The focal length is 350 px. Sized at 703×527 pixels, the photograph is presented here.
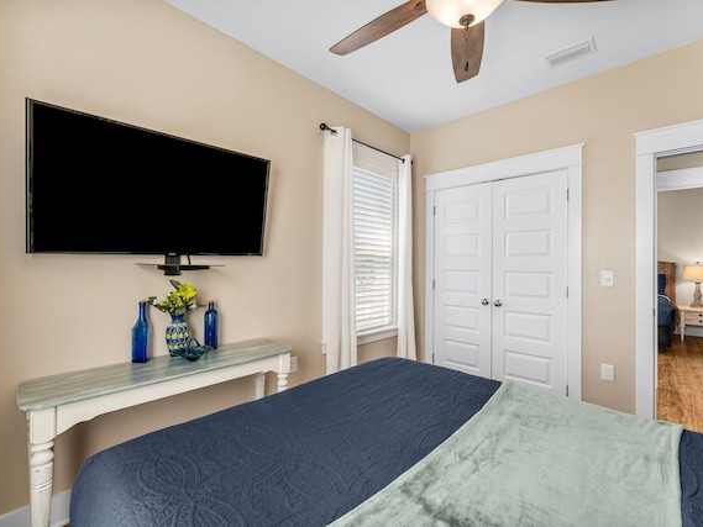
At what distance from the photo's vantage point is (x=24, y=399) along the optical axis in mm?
1439

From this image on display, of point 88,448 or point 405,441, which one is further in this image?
point 88,448

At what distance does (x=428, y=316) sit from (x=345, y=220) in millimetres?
1461

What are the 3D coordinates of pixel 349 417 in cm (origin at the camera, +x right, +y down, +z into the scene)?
(-1, 58, 133)

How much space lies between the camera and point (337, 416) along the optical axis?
1344 mm

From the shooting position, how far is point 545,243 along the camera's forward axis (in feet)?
9.50

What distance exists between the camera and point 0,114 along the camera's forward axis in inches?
62.6

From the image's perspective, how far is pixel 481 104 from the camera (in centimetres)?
315

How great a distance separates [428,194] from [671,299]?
5.55m

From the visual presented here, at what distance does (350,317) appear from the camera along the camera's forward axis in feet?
9.60

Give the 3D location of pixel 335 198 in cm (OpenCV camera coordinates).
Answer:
(-13, -53, 285)

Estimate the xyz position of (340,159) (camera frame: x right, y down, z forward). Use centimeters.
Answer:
(-9, -84, 286)

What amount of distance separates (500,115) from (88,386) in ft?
11.5

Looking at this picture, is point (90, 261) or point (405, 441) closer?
point (405, 441)

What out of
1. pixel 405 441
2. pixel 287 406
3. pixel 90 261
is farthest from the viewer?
pixel 90 261

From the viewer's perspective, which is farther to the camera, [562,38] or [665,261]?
[665,261]

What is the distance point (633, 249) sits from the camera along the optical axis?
8.16 feet

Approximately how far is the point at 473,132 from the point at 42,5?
3.09 metres

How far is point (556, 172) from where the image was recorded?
2849 millimetres

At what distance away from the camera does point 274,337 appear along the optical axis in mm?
2597

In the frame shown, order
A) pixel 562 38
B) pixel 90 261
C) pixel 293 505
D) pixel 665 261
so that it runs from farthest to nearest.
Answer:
pixel 665 261
pixel 562 38
pixel 90 261
pixel 293 505

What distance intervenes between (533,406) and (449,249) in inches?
88.3

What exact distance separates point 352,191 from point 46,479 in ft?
8.00
